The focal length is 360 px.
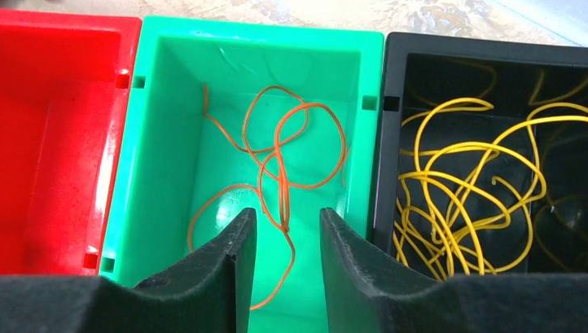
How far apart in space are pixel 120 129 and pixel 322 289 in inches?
5.94

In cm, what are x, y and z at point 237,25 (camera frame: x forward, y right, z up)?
(17.4, -2.8, 6.9)

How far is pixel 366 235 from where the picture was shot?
0.514 feet

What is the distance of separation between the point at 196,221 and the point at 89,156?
94 mm

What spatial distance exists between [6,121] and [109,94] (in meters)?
0.065

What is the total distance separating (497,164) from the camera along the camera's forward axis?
0.224 meters

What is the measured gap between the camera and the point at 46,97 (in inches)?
9.95

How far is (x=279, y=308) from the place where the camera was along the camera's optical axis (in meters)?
0.226

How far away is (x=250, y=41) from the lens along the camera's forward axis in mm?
173

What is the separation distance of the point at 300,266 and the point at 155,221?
0.095 m

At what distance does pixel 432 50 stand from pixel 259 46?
0.081 metres

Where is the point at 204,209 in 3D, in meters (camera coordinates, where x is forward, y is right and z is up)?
(0.239, -0.061, -0.029)

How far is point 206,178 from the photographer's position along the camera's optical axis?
0.242 m

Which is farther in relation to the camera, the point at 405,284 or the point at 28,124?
the point at 28,124

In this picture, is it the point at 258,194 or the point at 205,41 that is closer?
the point at 205,41

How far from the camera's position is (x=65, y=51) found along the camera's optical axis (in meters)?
0.206

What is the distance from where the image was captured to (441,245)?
0.217m

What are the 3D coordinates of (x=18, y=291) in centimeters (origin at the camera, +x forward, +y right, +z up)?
(3.3, -2.6, -1.2)

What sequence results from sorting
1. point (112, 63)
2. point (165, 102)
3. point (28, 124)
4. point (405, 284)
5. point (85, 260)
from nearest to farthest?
point (405, 284) < point (85, 260) < point (165, 102) < point (112, 63) < point (28, 124)

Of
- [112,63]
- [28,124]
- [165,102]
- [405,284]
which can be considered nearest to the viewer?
[405,284]

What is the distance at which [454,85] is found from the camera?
0.608 ft

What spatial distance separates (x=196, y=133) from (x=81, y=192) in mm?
98
